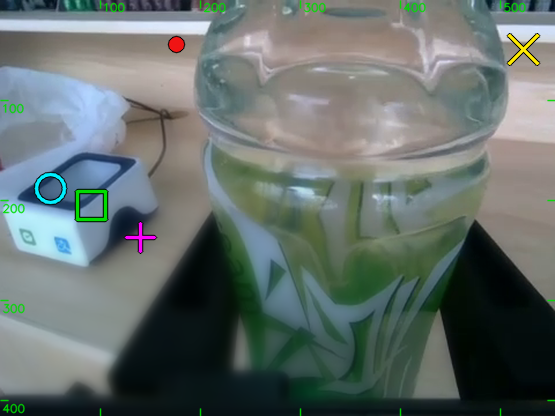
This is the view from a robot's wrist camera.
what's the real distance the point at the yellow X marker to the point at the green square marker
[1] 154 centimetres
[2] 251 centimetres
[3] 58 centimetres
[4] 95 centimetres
3
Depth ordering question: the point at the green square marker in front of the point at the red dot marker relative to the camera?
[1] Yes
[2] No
1
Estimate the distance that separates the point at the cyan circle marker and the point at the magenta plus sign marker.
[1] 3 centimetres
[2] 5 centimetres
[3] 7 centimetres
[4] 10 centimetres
4
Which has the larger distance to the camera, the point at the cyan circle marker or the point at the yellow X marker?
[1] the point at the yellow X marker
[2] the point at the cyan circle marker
1
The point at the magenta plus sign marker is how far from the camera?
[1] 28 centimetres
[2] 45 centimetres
2
